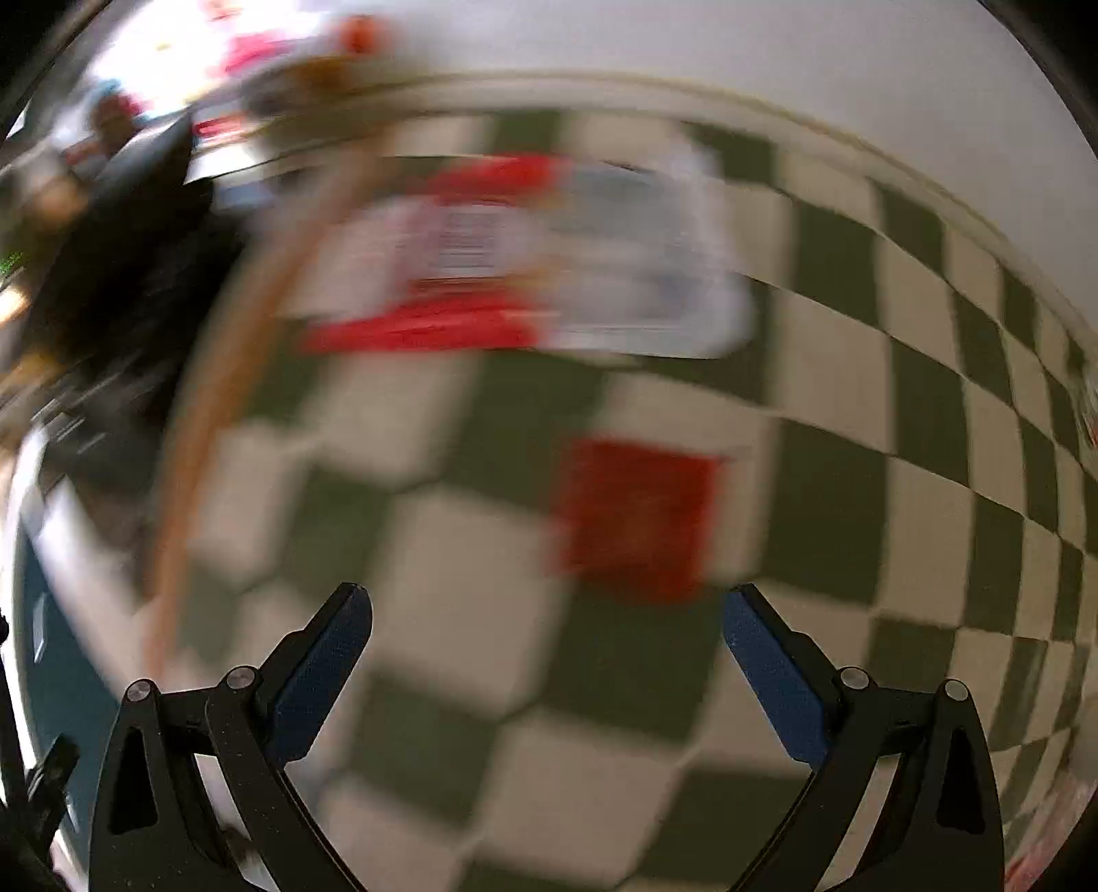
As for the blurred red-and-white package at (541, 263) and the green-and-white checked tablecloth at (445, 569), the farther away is the blurred red-and-white package.
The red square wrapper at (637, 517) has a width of 73 millimeters.
